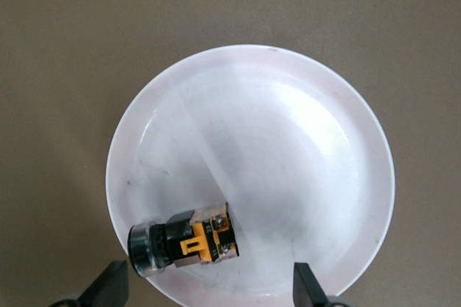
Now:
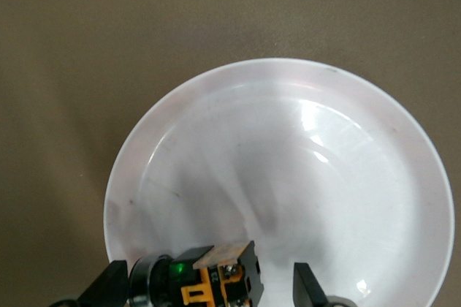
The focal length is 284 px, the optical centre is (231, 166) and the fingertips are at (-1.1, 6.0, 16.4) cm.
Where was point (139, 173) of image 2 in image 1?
[131, 158]
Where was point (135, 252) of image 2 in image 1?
[136, 224]
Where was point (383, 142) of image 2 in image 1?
[330, 105]
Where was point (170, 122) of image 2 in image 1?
[151, 111]
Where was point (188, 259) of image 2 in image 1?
[179, 220]
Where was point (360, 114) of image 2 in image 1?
[306, 84]
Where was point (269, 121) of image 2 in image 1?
[233, 100]
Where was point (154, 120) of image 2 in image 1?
[138, 111]
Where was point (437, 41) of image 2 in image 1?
[362, 14]
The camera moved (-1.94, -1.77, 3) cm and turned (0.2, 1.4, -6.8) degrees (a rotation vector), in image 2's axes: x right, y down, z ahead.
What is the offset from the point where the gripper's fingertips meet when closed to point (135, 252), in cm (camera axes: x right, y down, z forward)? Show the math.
Same point in image 1: (136, 224)
Lens distortion: small
Without the rotation = (136, 224) rotated by (-0.2, -1.4, 6.8) degrees = (122, 213)
Parallax in y = 213 − 252 = -39 px
Pixels from centre = 213 − 166 = 47 px
Depth = (focal length × move down − pixels from centre × move ahead) ÷ parallax = (284 × (-1.77) − 47 × 3) ÷ (-39) = (-502.68 − 141) ÷ (-39) = -643.68 ÷ (-39) = 16.5 cm
Right of the camera = (x − centre x) × depth ÷ focal length = (135 − 231) × 16.5 ÷ 284 = -5.6 cm
Down from the camera = (y − centre y) × depth ÷ focal length = (252 − 166) × 16.5 ÷ 284 = 5.0 cm
Offset = (right, down, depth) − fingertips = (-5.6, 5.0, 16.5) − (-1.1, 6.0, 16.4) = (-4.5, -1.0, 0.1) cm
Between the fingers? maybe
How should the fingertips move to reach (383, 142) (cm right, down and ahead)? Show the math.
Same point in image 1: (330, 105)
Lens distortion: small
Without the rotation = (330, 105) rotated by (-0.2, -1.4, 6.8) degrees = (329, 118)
Parallax in x = 329 − 383 = -54 px
Pixels from centre = 329 − 231 = 98 px
Depth = (focal length × move right − pixels from centre × move ahead) ÷ parallax = (284 × (-1.94) − 98 × 3) ÷ (-54) = (-550.96 − 294) ÷ (-54) = -844.96 ÷ (-54) = 15.6 cm
Right of the camera = (x − centre x) × depth ÷ focal length = (383 − 231) × 15.6 ÷ 284 = 8.3 cm
Down from the camera = (y − centre y) × depth ÷ focal length = (142 − 166) × 15.6 ÷ 284 = -1.3 cm
Offset = (right, down, depth) − fingertips = (8.3, -1.3, 15.6) − (-1.1, 6.0, 16.4) = (9.4, -7.3, -0.8) cm
Between the fingers? no
